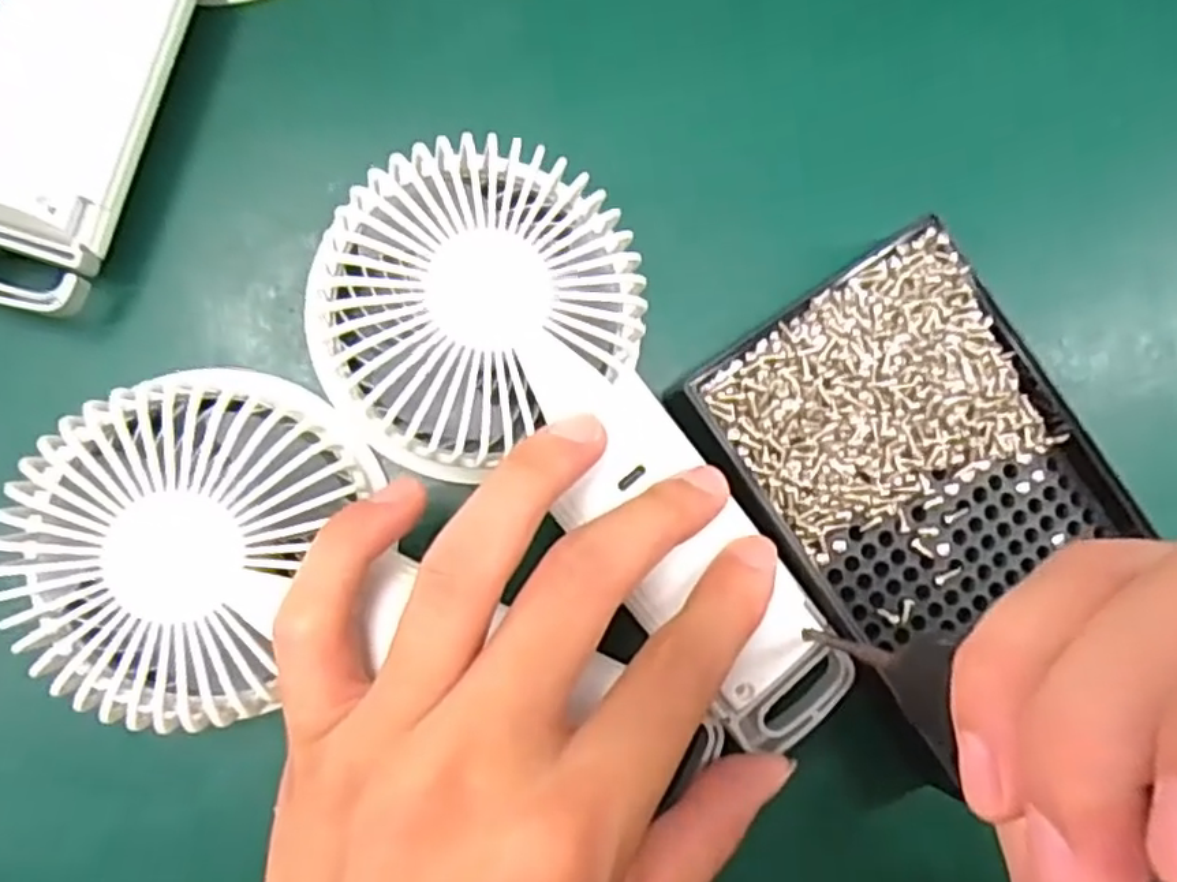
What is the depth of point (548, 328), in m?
0.200
